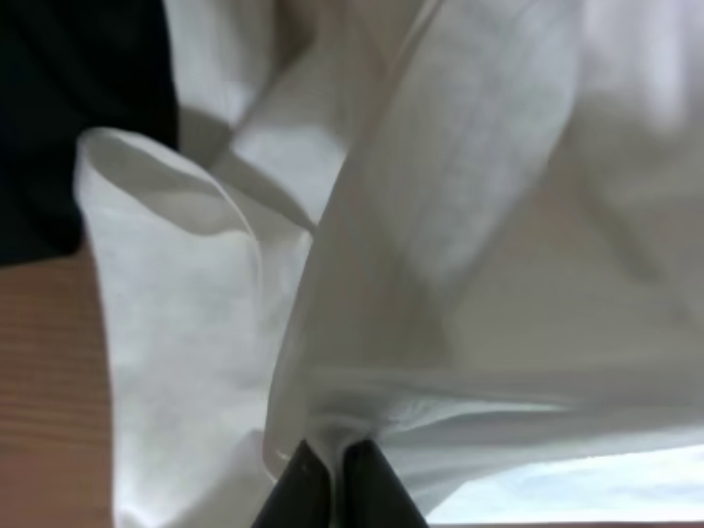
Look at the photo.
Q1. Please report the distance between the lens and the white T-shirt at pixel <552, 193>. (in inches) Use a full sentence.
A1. Seen from the camera, the white T-shirt at pixel <552, 193> lies at a depth of 6.4 inches.

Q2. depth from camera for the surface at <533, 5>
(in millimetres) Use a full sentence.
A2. Measured from the camera, the surface at <533, 5> is 137 millimetres away.

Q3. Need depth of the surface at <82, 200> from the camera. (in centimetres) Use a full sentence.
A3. Along the camera's viewing axis, the surface at <82, 200> is 14.5 centimetres out.

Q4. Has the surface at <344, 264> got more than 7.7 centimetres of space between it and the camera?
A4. yes

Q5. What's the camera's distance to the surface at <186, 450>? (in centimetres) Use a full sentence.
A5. From where the picture was taken, the surface at <186, 450> is about 18.7 centimetres away.

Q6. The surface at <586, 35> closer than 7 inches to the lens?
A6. yes

